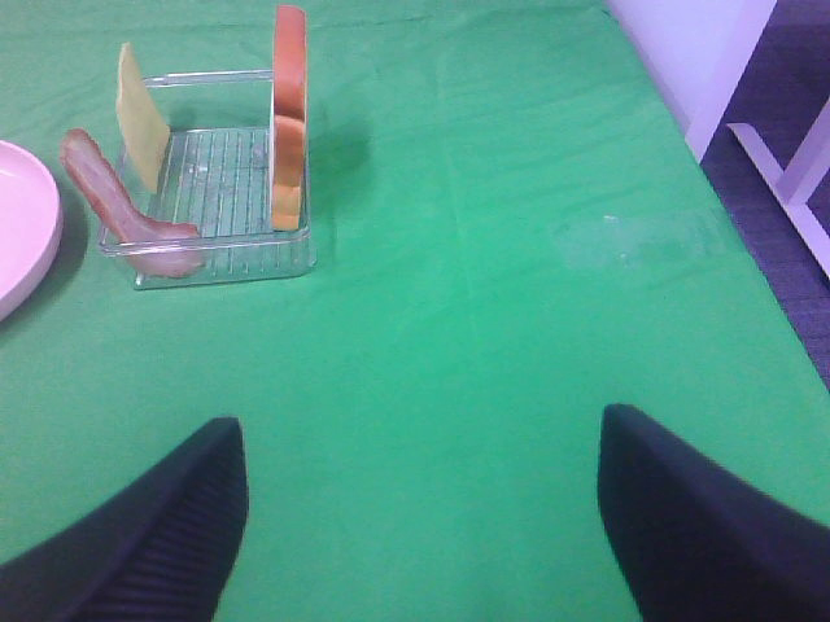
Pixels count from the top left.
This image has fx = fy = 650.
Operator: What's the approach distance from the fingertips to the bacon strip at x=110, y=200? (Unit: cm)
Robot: 31.3
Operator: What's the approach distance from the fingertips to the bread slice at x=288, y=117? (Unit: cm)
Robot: 31.6
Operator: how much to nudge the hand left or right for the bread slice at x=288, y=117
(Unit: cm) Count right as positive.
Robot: -7.2
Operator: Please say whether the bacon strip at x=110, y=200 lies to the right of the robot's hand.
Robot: no
